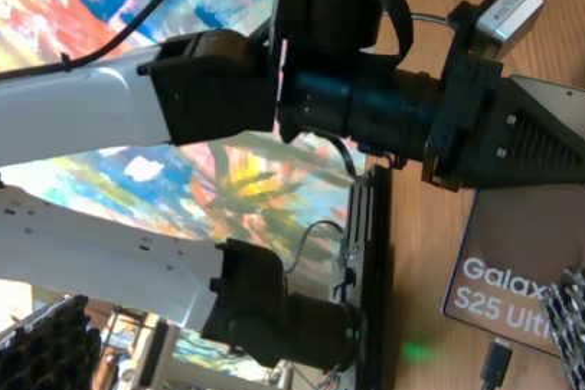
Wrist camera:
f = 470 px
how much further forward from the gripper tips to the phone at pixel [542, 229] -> 15.5cm
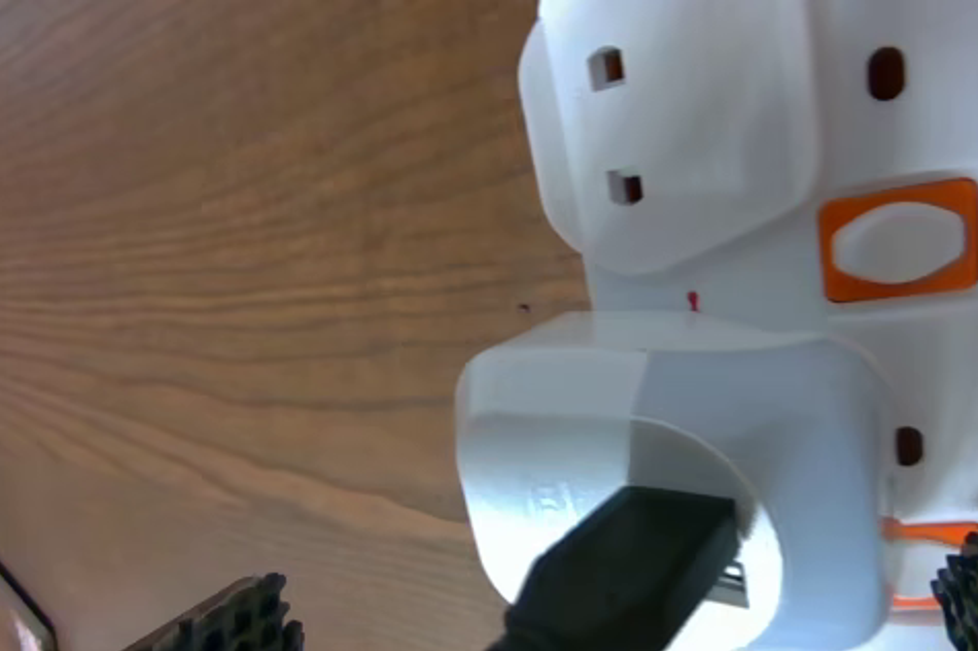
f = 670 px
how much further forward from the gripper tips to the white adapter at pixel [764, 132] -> 2.9cm
